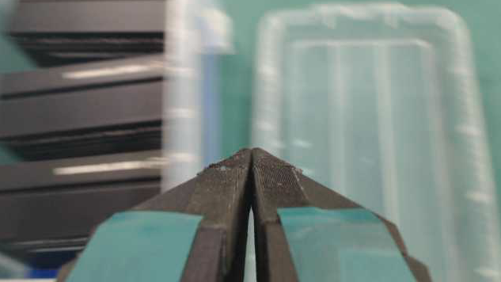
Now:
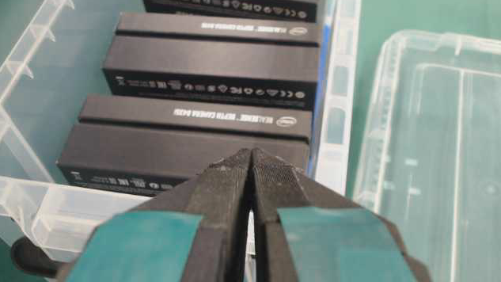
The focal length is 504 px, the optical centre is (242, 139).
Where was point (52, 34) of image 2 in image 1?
out of view
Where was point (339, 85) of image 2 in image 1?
[182, 140]
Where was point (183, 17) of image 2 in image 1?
[57, 70]
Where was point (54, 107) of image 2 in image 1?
out of view
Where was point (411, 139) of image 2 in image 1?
[297, 123]
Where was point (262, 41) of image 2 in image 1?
[130, 83]
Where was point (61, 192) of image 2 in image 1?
out of view
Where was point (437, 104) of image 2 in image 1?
[319, 83]
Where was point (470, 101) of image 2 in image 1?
[348, 74]
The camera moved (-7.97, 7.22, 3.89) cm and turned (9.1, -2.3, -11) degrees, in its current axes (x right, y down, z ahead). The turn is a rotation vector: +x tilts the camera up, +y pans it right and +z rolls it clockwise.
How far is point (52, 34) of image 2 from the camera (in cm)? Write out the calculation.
In image 1: out of view, so can't triangulate
Depth by eye ≈ 30.8 cm
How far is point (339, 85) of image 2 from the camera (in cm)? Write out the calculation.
In image 1: (182, 140)
Lens distortion: small
Corrected for the turn = (182, 140) rotated by (-9.1, 2.3, 11) degrees = (195, 210)
Disparity in x = 195 - 339 = -144 px
Pixels from centre = 195 - 242 = -47 px
Depth = (focal length · move right - pixels from centre · move ahead) / disparity = (504 · (-7.97) - (-47) · 3.89) / (-144) = (-4016.88 - (-182.83)) / (-144) = -3834.05 / (-144) = 26.6 cm
